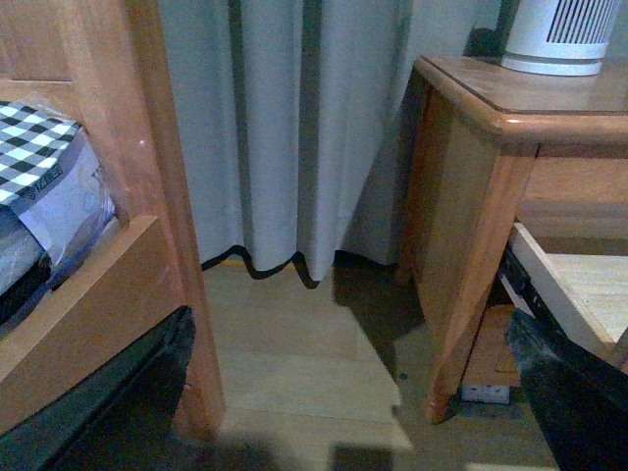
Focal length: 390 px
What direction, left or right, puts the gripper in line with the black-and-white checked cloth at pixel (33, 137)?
Left.

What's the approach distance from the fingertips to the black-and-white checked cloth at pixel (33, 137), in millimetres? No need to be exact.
That'd be 228mm.

